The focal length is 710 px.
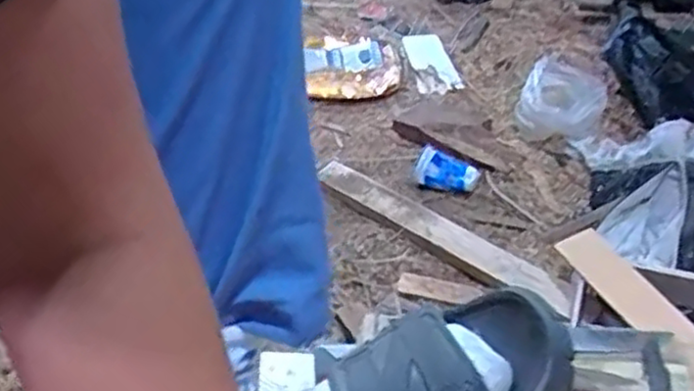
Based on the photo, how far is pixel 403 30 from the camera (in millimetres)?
1542

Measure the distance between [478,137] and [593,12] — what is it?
477mm

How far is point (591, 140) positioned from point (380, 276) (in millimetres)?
415

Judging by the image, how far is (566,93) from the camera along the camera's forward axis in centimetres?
120.7

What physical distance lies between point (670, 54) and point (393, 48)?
1.780ft

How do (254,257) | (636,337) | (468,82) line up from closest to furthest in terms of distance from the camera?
(254,257), (636,337), (468,82)

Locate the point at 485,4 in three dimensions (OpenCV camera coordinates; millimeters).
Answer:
(320, -442, 1618)

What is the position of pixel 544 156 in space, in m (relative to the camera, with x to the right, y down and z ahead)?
(0.323, -0.065, 1.154)

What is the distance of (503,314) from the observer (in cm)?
46.2

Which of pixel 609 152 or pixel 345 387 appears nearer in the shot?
pixel 345 387

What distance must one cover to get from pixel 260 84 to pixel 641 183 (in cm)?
79.1

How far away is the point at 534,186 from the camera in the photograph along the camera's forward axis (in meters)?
1.11

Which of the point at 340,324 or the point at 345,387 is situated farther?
the point at 340,324

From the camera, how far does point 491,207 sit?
3.547 ft

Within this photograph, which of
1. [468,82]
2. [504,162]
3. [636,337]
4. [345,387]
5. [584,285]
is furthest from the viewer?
[468,82]

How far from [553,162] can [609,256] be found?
28.8 cm

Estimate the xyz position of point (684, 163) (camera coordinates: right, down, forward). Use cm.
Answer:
(48.2, -4.7, 100.8)

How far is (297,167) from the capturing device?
40.3cm

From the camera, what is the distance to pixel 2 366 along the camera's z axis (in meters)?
0.83

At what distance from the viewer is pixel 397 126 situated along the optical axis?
1.22m

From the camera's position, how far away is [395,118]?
1244 millimetres

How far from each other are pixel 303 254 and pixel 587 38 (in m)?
1.20

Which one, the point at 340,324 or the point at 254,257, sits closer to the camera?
the point at 254,257
